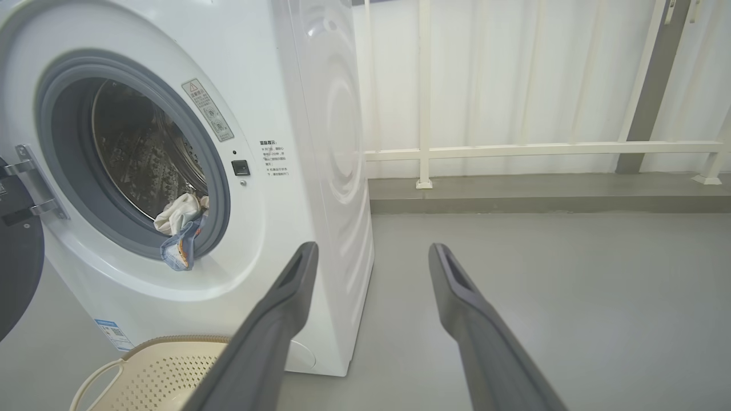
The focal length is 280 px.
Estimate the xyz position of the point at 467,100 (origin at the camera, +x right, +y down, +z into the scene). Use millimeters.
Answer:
(401, -490, 1076)

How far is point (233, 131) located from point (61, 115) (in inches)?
11.99

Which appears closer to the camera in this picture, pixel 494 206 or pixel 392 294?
pixel 392 294

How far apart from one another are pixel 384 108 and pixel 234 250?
896 millimetres

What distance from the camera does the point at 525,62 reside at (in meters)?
0.98

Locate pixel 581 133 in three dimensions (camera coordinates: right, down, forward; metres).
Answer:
(0.844, -0.363, 1.057)

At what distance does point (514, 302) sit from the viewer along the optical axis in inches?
27.56

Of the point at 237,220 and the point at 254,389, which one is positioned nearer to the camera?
the point at 254,389

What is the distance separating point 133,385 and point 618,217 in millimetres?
1471

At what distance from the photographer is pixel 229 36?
28.8cm

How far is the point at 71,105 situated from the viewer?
414mm

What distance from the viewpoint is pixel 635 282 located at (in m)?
0.71

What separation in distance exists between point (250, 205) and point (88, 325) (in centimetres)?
78.0

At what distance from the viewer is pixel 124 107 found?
0.50 metres

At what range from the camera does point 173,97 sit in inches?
13.76

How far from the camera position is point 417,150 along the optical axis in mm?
1143

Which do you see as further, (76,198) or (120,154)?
(120,154)

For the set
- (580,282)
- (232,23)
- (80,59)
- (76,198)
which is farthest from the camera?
(580,282)

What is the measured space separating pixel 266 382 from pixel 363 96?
46.52 inches

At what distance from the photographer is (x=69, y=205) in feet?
1.55

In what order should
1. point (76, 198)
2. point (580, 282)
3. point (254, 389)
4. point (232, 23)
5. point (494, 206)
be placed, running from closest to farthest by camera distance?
point (254, 389) → point (232, 23) → point (76, 198) → point (580, 282) → point (494, 206)

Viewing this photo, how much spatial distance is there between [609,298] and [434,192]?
26.60 inches

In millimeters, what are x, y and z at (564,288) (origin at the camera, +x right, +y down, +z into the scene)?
(528, 162, 722)
